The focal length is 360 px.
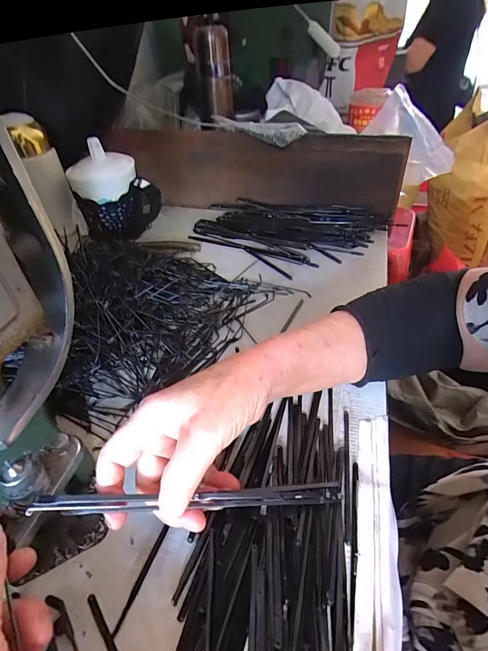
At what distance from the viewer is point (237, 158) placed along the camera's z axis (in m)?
0.547

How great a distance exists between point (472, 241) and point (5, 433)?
175.6 centimetres

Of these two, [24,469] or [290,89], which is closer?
[24,469]

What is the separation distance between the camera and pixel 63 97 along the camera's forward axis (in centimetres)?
50.8

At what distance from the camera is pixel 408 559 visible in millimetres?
332

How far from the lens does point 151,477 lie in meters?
0.233

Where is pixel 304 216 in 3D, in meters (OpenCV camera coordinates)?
(0.089, -0.160, 0.534)

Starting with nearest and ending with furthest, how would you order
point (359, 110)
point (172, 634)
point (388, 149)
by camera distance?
point (172, 634), point (388, 149), point (359, 110)

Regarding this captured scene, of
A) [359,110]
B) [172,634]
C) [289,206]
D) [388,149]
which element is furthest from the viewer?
[359,110]

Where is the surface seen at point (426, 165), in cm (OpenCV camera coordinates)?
(28.5, -25.1, 57.0)

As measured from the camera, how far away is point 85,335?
326mm

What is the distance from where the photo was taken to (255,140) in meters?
0.519

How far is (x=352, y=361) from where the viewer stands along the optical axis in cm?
28.6

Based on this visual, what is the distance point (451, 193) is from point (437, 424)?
4.275 ft

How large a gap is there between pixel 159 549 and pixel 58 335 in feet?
0.495

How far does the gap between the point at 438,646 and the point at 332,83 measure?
1.178 m

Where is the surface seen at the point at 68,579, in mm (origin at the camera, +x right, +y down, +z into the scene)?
(-108, 156, 224)

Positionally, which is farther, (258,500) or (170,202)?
(170,202)

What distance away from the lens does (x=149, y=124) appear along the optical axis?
742 millimetres

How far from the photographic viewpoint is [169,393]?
0.757 ft

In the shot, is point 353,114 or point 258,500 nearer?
point 258,500

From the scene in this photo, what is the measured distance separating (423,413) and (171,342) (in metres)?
0.423

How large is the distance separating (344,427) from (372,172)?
38.9cm
